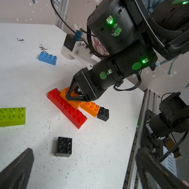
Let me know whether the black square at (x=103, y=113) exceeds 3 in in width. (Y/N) N
